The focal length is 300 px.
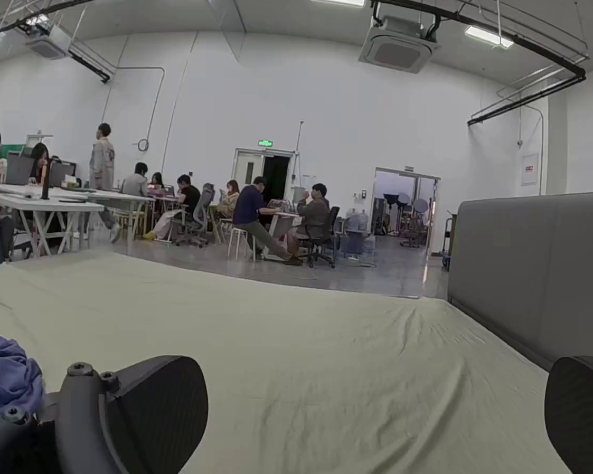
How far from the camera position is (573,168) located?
5077mm

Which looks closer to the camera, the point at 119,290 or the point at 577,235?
the point at 577,235

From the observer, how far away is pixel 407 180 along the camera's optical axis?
712.3cm

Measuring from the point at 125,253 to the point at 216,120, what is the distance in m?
4.65

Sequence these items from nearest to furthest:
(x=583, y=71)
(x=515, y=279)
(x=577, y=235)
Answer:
(x=577, y=235), (x=515, y=279), (x=583, y=71)

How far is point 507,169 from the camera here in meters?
6.65

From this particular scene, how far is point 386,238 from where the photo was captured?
743.8 centimetres

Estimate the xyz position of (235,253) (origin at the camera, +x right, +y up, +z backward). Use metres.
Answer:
(-0.999, -0.275, -4.901)

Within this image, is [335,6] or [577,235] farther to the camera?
[335,6]

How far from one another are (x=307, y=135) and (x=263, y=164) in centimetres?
126.9

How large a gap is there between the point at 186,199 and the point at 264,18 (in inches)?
194.58

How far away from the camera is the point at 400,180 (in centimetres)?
714.6

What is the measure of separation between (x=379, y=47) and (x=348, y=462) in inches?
178.88

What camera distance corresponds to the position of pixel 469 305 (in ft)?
3.58

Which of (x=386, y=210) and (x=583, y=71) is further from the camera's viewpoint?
(x=386, y=210)

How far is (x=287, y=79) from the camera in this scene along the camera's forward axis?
6.97 m

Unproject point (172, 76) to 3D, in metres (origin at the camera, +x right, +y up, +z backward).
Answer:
(-3.628, 4.160, -7.131)

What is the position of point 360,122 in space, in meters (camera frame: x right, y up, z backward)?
(1.515, 2.850, -6.941)

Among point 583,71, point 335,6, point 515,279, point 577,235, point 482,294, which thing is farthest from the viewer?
point 335,6

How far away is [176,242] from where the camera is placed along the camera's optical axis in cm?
491.7

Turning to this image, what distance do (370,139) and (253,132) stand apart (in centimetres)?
293.5

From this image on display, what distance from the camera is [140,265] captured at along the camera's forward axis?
4.674ft

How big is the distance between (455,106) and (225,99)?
19.914ft
